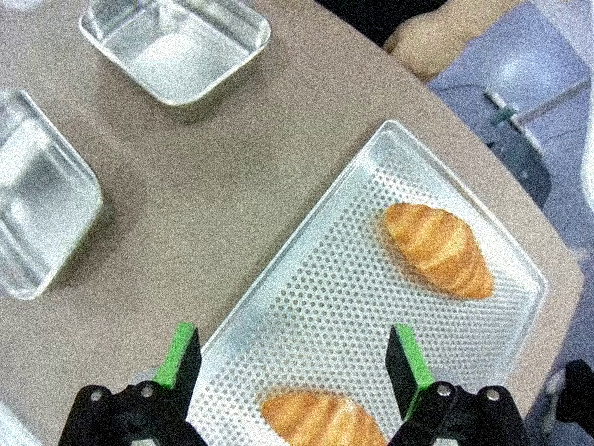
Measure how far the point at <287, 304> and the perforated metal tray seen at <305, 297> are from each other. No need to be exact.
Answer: About 18 mm apart.
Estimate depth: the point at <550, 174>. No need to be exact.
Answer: About 1517 mm.
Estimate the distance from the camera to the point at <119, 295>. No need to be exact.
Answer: Maybe 270 mm.
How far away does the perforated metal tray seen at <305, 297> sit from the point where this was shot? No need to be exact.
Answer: Close to 300 mm.
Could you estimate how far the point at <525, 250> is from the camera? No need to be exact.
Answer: The depth is 362 mm.
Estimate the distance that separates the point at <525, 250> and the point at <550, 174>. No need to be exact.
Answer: Just about 1665 mm.
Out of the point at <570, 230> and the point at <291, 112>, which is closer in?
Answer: The point at <291, 112> is nearer.
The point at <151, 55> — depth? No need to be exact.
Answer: Close to 304 mm.
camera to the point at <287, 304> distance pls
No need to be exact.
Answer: Approximately 296 mm.
